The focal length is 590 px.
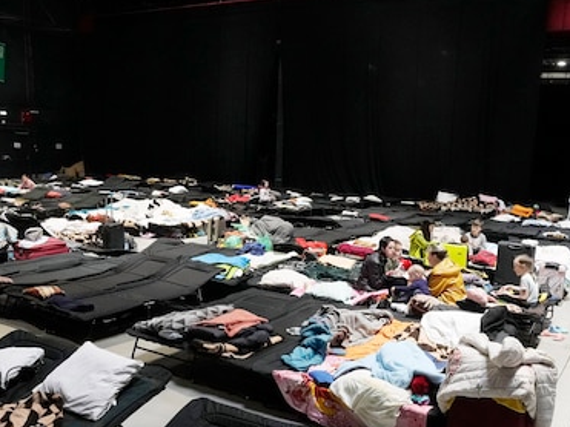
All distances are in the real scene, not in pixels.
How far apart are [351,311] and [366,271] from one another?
138cm

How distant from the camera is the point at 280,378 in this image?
11.3 feet

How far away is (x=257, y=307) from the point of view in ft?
15.7

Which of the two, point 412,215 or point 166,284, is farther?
point 412,215

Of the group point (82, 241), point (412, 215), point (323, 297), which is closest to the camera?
point (323, 297)

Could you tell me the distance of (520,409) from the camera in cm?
256

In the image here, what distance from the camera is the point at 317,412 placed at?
3.33 metres

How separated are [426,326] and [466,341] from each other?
3.87ft

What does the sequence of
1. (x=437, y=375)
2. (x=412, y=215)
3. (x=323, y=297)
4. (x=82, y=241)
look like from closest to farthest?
(x=437, y=375) < (x=323, y=297) < (x=82, y=241) < (x=412, y=215)

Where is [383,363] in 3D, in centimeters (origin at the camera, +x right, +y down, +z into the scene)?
(60, 91, 338)

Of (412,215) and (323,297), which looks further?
(412,215)

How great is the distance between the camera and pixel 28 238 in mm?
7314

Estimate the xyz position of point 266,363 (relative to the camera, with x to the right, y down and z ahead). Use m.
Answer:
(-0.11, 0.96, 3.63)

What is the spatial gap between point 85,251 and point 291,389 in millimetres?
4279

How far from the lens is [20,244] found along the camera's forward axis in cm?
691

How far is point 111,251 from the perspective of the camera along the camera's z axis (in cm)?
691

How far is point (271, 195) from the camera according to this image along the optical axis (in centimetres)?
1232

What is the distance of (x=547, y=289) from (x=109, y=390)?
428cm

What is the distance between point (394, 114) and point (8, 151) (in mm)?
10342

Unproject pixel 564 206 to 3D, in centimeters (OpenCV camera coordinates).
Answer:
(687, -12, 1395)

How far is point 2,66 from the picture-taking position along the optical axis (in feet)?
54.0

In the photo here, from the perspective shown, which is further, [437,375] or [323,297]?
[323,297]

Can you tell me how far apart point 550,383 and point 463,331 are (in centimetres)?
151
